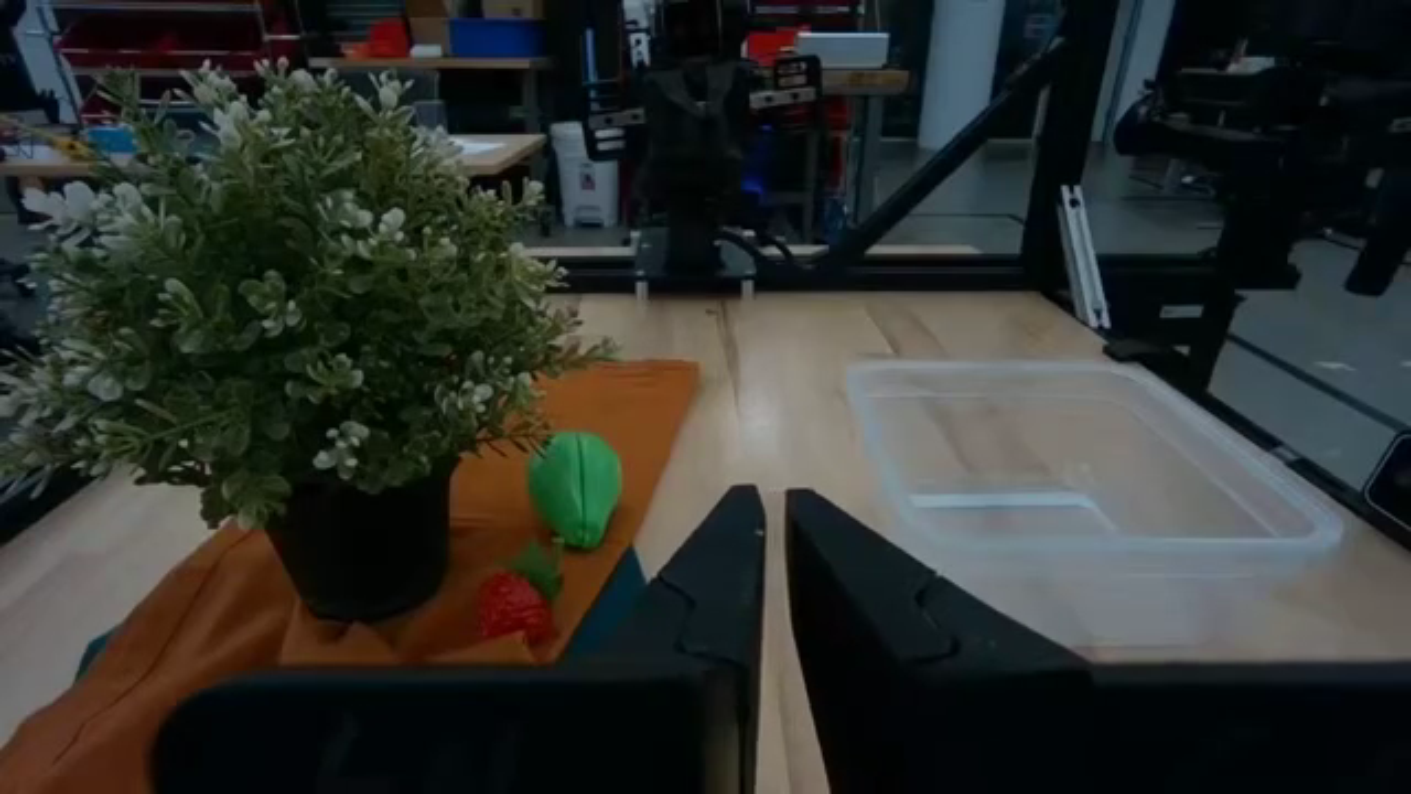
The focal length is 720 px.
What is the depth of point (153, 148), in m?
0.22
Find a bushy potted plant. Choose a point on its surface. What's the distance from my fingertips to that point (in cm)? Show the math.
Where the fingertips would meet: pixel (776, 529), depth: about 11.0 cm
Bushy potted plant: pixel (305, 331), depth: about 21.5 cm
Ahead = object depth - fingertip depth = 21.5 - 11.0 = 10.5 cm
Right of the fingertips: about -13.3 cm
Down from the fingertips: about -4.1 cm
Straight-line distance = sqrt(ahead^2 + right^2 + down^2) = sqrt(10.5^2 + (-13.3)^2 + (-4.1)^2) = 17.4 cm
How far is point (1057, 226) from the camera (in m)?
0.73
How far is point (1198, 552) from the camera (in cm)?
35.9
